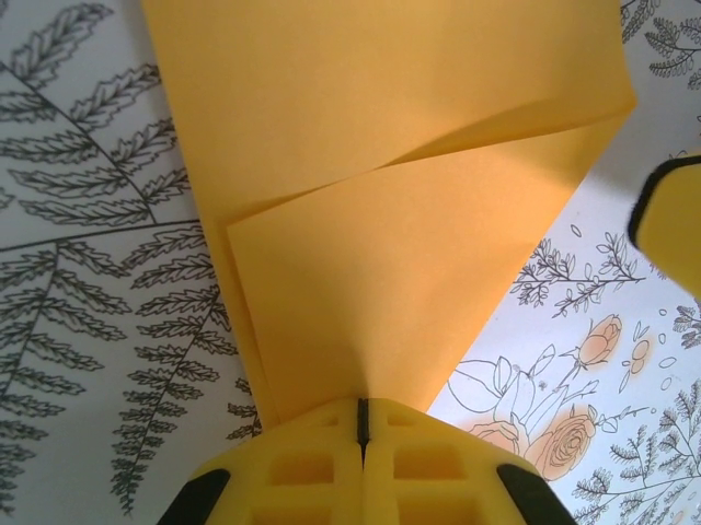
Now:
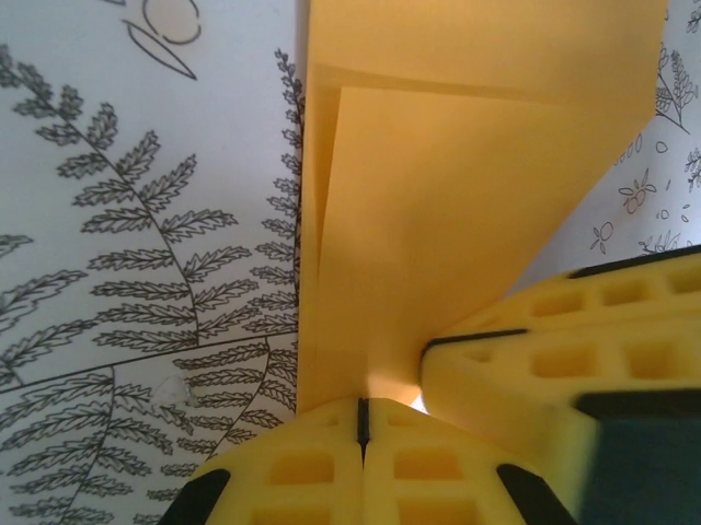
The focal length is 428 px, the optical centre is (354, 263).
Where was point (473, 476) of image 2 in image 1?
on the gripper
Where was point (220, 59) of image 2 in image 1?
out of view
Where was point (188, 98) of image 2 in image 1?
out of view
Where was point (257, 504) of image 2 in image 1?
on the gripper
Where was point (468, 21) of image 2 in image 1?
out of view
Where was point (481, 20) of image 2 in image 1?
out of view
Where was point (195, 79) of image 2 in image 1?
out of view
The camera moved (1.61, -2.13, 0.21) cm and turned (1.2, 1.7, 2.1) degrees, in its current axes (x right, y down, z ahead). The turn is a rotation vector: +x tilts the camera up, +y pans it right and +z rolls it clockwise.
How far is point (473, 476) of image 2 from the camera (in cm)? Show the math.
Same point in image 1: it moves with the camera, so can't triangulate
Depth ≈ 6.1 cm
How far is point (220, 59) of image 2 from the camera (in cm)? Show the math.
Same point in image 1: out of view, so can't triangulate
Depth ≈ 6.3 cm
